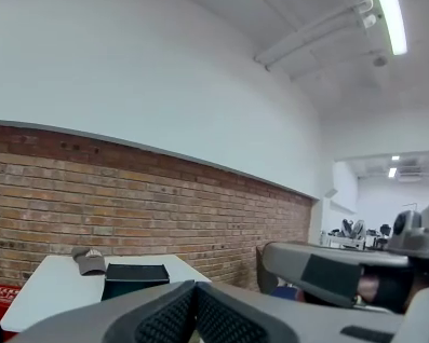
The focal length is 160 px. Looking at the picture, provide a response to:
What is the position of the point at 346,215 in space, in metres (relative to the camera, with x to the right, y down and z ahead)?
(4.236, 1.204, 4.422)

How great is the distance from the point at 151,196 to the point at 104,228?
356 mm

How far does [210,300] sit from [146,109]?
3.382 feet

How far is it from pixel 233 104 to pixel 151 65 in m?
0.725

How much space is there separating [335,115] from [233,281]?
11.092ft

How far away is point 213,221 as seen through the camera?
4.193 feet

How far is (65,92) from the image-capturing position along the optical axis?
2.083 ft

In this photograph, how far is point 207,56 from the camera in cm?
130.3

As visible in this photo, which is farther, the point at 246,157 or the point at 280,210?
the point at 280,210

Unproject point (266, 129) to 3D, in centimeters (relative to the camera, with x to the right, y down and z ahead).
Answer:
(52.9, -44.2, 167.2)

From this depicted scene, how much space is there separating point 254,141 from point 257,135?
81mm

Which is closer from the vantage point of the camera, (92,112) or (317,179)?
(92,112)

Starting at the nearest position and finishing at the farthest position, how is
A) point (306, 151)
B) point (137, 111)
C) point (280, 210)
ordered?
1. point (137, 111)
2. point (280, 210)
3. point (306, 151)

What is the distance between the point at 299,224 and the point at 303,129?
1.421m

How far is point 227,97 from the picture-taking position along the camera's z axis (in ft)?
4.496

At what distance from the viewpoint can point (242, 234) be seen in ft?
4.837

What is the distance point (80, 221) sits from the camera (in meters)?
0.702

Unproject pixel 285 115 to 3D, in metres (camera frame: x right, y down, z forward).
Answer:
(0.895, -0.713, 2.011)

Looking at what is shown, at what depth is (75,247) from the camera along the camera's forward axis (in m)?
0.651

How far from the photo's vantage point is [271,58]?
1796 millimetres

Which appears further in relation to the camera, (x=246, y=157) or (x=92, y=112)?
(x=246, y=157)

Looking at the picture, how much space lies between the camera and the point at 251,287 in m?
1.492

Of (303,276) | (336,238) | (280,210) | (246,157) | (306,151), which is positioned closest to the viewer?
(303,276)
